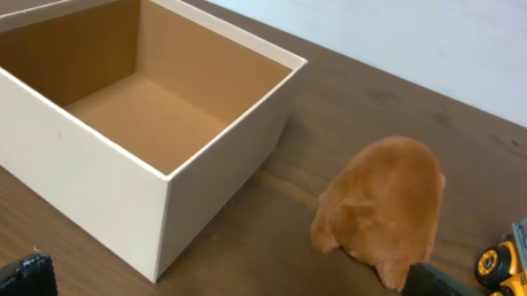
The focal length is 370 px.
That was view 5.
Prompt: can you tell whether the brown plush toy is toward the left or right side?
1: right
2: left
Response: 1

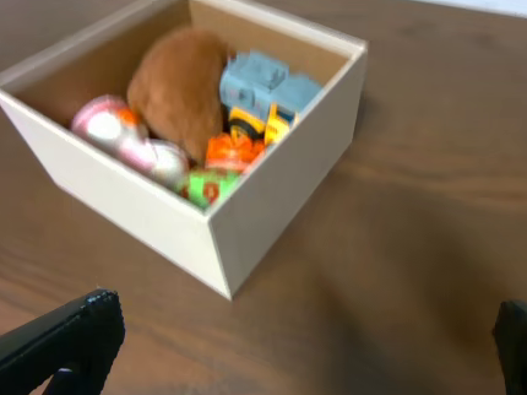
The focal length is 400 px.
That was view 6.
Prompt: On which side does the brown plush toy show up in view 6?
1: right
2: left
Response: 2

